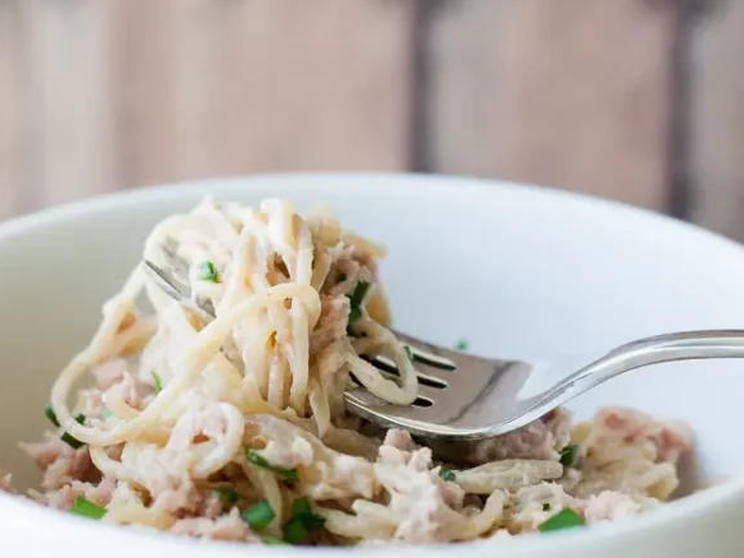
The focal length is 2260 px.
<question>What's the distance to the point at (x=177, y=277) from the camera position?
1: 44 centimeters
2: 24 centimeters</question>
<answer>1</answer>
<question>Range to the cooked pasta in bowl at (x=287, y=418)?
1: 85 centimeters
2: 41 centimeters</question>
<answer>2</answer>
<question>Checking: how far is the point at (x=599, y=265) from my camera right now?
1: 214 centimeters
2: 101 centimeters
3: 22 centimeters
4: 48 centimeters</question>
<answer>4</answer>
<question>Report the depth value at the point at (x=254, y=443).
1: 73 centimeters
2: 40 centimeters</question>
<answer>2</answer>
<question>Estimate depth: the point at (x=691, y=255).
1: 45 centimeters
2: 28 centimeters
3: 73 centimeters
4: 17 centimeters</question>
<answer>1</answer>
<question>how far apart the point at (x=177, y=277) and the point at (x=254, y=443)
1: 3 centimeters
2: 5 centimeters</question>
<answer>2</answer>
